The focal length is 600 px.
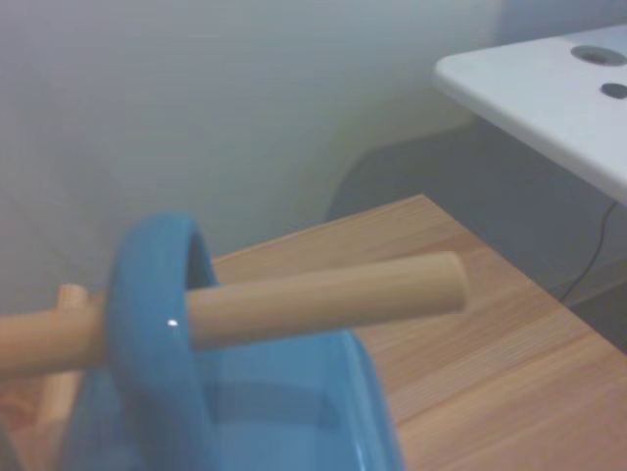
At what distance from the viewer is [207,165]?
768 mm

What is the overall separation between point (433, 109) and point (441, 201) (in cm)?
19.1

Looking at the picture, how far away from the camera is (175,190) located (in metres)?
0.768

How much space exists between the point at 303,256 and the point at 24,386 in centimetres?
20.1

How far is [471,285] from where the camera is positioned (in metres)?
0.433

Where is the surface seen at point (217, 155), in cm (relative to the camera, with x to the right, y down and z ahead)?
(-11.9, -10.6, 76.6)

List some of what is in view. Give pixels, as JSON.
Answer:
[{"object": "small blue-teal enamel-look mug", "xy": [246, 413]}]

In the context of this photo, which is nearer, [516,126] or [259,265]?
[259,265]

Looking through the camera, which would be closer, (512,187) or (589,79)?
(589,79)

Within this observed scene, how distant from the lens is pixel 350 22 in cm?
74.4

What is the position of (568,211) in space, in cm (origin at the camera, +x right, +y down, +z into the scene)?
(51.8, -5.5, 122.6)

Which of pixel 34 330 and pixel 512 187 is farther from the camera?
pixel 512 187

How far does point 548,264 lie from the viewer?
1.314m

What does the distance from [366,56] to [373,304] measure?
2.420 ft

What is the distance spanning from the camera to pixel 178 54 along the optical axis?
66.3cm

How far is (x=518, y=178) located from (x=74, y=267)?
76.2cm

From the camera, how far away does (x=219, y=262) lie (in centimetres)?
44.2

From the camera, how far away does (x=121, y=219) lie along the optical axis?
75.4 cm
